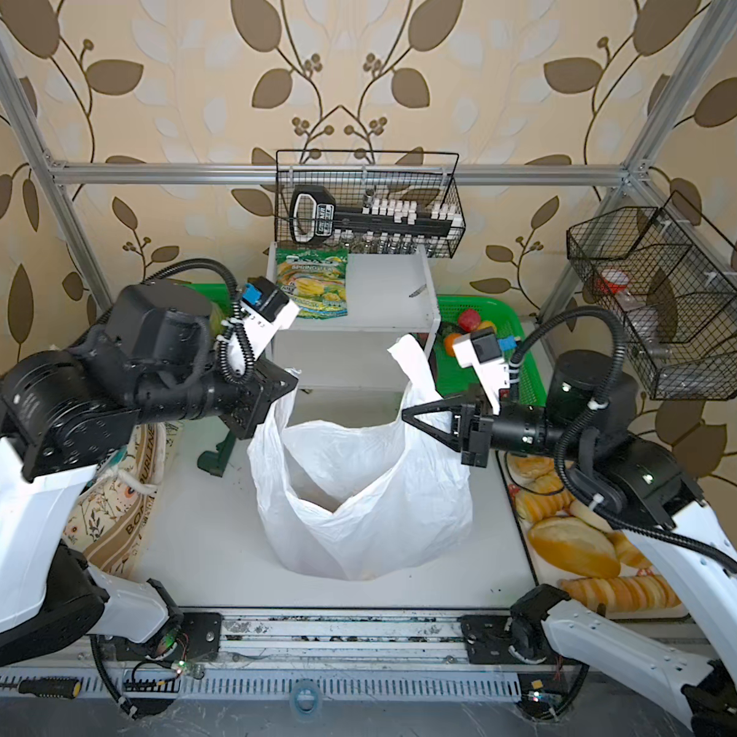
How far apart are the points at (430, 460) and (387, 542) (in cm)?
17.4
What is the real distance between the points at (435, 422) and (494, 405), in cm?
7.7
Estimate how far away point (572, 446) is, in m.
0.476
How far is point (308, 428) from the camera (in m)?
0.661
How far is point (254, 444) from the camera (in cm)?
54.6
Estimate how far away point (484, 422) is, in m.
0.483
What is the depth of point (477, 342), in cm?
49.4
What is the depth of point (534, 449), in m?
0.496
